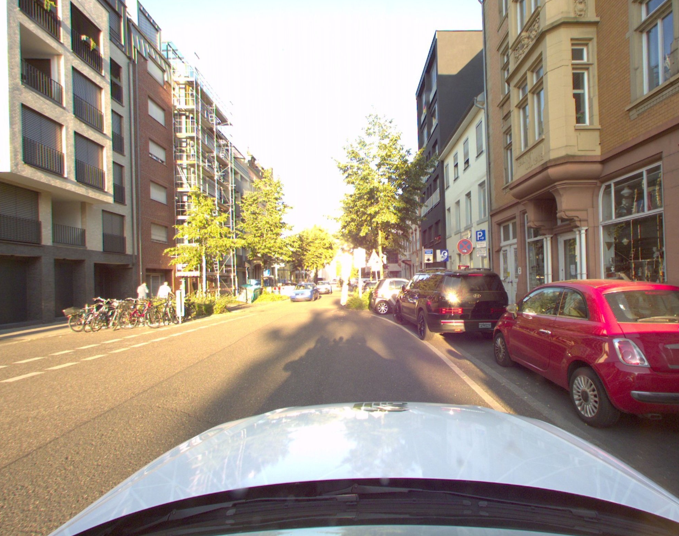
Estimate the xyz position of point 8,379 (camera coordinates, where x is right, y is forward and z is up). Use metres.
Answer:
(-5.61, 6.36, -1.91)

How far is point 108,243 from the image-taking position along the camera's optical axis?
19.9 m

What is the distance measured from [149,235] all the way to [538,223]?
23.0 meters

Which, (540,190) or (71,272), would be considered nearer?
(540,190)

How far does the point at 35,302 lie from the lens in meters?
15.8

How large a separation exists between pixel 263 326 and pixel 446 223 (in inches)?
675

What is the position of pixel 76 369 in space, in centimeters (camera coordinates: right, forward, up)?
(-487, 683, -189)

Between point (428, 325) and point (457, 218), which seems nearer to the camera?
point (428, 325)

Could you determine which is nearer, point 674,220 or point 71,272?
point 674,220

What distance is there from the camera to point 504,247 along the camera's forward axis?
14.7m

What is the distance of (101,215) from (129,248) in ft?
8.21

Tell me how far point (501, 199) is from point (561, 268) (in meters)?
5.28

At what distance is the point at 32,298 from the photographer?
15845 millimetres

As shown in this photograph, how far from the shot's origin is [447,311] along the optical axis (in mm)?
7035

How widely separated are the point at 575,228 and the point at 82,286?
70.5ft

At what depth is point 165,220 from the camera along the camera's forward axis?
25186 mm

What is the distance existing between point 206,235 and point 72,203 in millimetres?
6582

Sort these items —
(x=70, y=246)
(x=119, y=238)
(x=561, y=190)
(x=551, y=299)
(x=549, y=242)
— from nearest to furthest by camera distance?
(x=551, y=299)
(x=561, y=190)
(x=549, y=242)
(x=70, y=246)
(x=119, y=238)

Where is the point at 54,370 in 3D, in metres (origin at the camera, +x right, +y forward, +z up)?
(-5.29, 6.88, -1.92)

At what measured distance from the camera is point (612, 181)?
7.96 metres

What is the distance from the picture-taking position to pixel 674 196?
6131 mm

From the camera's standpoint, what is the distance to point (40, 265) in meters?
15.8

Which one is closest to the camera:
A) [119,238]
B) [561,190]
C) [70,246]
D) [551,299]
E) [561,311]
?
[561,311]
